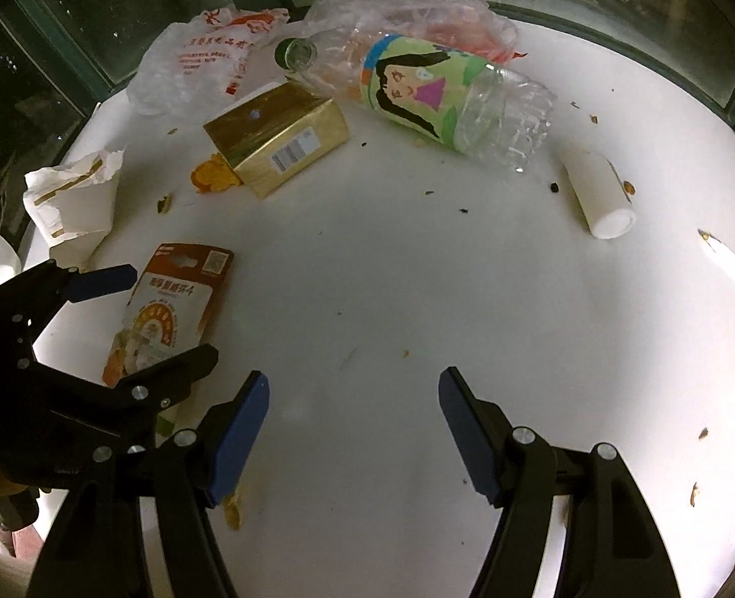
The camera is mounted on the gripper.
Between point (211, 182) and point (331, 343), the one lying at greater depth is point (211, 182).
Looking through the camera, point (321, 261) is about 17 centimeters away.
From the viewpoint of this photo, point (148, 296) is 17 centimeters away.
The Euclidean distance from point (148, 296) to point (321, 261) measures 12 centimeters.
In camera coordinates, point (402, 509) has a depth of 12 centimeters.
